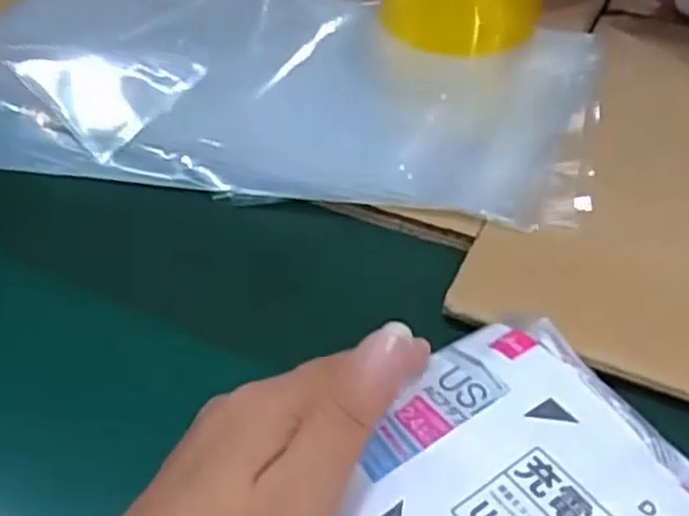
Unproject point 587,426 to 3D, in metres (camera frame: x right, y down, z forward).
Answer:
(0.088, 0.061, 0.277)

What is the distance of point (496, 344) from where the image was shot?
1.014ft

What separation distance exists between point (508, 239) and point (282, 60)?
19.5 cm

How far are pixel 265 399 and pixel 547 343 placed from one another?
0.423 feet

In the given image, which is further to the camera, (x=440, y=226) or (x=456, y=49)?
(x=456, y=49)

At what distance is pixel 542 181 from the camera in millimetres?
441

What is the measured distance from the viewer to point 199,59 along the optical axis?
0.50m

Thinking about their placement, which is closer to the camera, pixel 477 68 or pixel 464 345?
pixel 464 345

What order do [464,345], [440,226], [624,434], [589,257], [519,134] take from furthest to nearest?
[589,257], [519,134], [440,226], [464,345], [624,434]

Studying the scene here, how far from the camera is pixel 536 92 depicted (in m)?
0.49

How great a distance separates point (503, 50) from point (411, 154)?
14.2cm

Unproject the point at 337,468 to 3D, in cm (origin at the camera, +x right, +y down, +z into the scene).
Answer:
(-0.2, 6.0, 21.7)

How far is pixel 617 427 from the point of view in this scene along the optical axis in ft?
0.91

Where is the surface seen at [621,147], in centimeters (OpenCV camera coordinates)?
(18.4, -7.3, 52.2)

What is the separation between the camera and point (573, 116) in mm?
469

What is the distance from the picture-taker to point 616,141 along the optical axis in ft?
1.72

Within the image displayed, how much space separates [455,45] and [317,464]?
404 mm

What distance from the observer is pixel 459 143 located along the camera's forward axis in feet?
1.52

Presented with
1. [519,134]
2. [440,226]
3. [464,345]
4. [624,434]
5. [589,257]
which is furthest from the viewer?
[589,257]

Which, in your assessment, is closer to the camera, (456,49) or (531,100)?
(531,100)

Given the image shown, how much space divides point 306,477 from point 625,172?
0.38 m

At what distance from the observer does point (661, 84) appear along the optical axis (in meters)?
0.52

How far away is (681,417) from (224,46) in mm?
358
